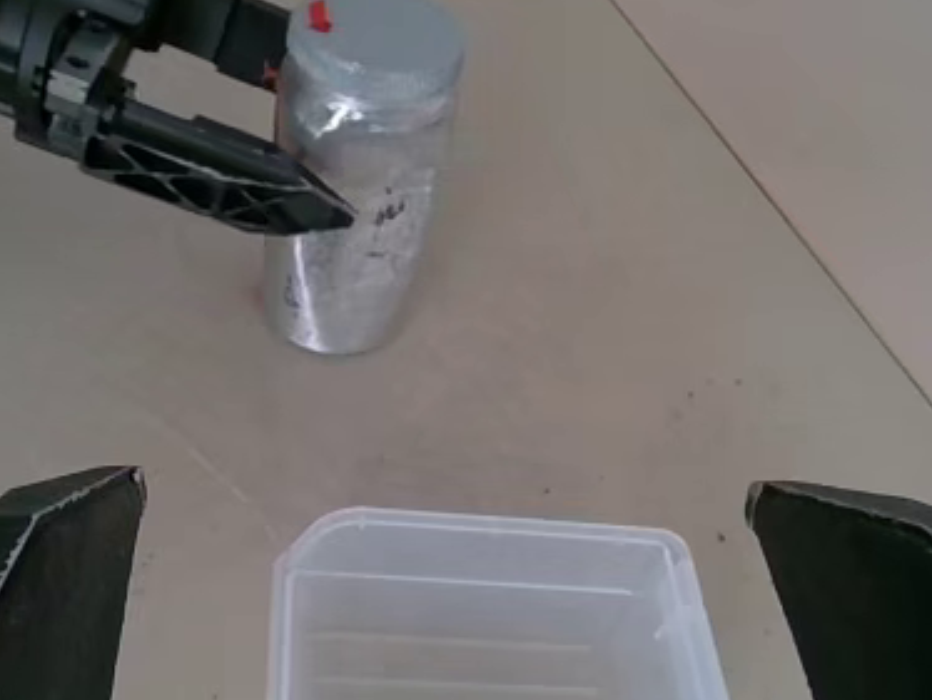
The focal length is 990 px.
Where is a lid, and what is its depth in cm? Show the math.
Position in the image: (375, 43)
Edges: (289, 32), (462, 54)
Size in the image = sqrt((462 - 289)**2 + (54 - 32)**2) = 174 px
True size ~ 4.8 cm
Distance = focal length * true size / size in the image = 990 * 4.8 / 174 = 27.3 cm
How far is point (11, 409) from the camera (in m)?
0.30
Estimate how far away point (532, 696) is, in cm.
26.7
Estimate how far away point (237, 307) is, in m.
0.35
